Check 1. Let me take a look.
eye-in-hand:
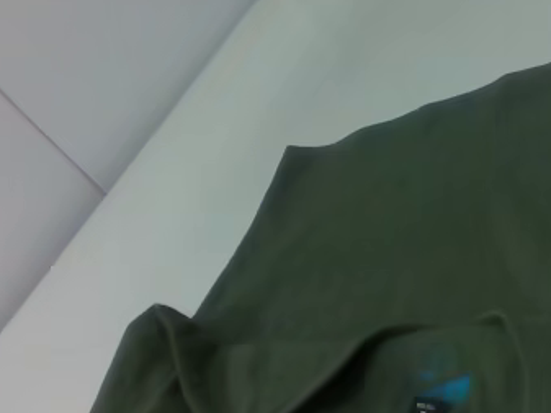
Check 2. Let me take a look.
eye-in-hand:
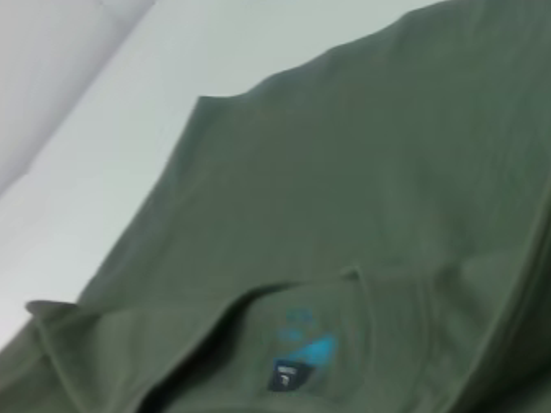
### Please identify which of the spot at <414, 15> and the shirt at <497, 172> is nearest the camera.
shirt at <497, 172>

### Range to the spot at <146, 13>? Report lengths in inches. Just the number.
45.3

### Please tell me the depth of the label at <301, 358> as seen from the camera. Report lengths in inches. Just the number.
16.7

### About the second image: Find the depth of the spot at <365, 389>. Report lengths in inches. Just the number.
14.9

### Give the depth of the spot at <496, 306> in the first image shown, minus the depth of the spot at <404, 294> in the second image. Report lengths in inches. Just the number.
2.5

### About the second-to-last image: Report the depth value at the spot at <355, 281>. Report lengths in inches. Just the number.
22.4

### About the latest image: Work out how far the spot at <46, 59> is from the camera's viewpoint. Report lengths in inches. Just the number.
41.9

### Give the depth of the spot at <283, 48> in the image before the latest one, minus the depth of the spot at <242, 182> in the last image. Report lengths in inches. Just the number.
16.0

